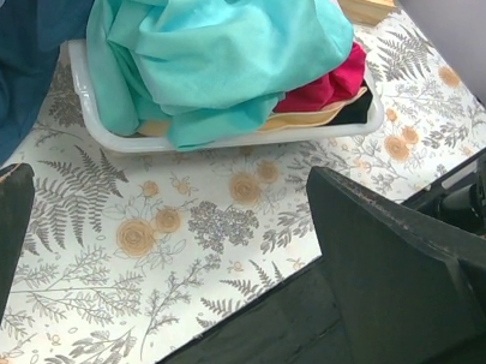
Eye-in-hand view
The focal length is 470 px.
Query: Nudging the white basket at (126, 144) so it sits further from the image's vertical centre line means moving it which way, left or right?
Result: Left.
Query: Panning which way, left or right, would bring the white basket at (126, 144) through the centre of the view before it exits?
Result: Left.
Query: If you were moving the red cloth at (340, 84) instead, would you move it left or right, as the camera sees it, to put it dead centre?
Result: Left.
